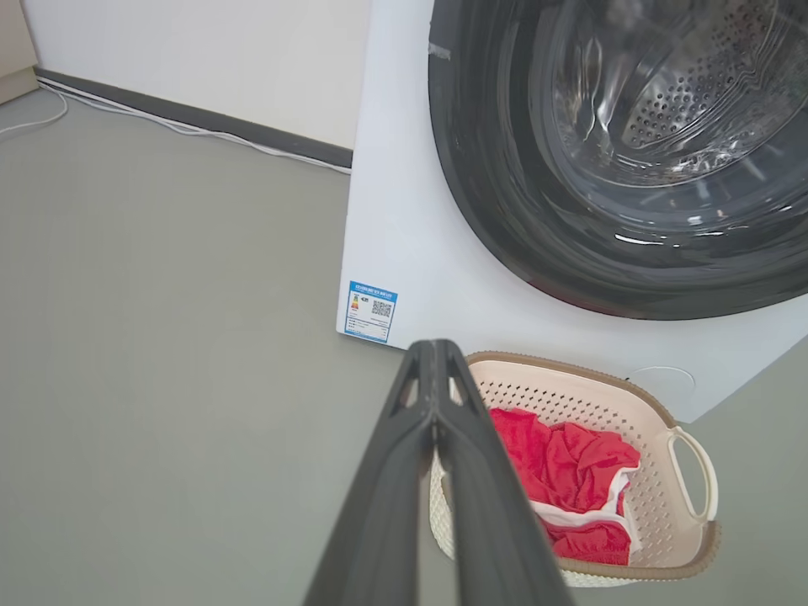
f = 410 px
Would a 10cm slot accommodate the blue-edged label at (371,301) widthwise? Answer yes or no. Yes
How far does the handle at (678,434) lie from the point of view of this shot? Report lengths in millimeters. 486
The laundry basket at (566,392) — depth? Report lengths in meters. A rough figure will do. 0.55
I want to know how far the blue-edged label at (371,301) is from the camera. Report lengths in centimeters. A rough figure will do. 58
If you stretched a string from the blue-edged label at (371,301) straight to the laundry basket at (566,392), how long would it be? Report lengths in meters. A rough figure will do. 0.29
